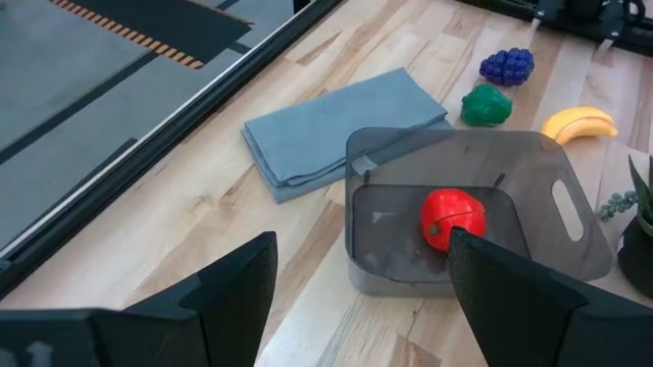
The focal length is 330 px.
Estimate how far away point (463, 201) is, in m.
0.297
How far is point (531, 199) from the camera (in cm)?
32.9
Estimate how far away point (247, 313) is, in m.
0.079
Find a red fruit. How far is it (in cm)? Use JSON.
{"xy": [453, 216], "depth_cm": 29.2}
